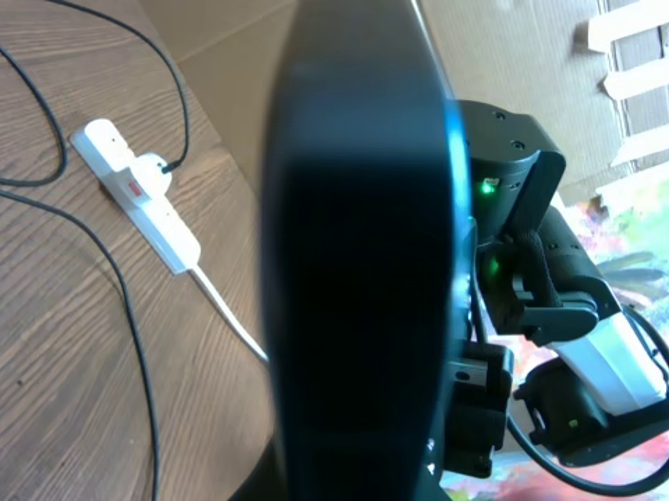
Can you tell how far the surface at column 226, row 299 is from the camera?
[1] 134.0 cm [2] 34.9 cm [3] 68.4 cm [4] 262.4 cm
[3] 68.4 cm
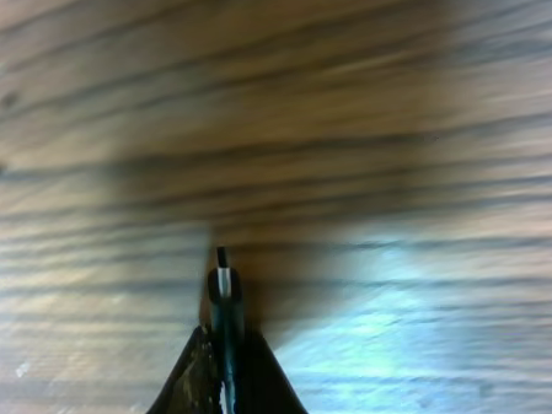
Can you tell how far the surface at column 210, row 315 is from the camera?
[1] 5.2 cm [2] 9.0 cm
[2] 9.0 cm
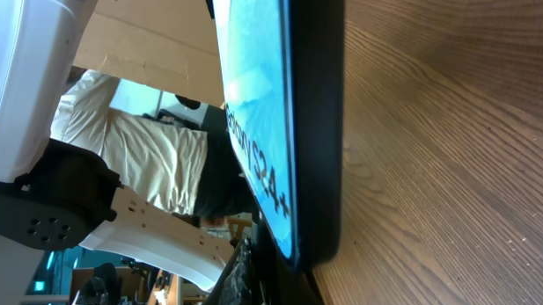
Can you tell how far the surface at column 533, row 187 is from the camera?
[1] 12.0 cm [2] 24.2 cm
[2] 24.2 cm
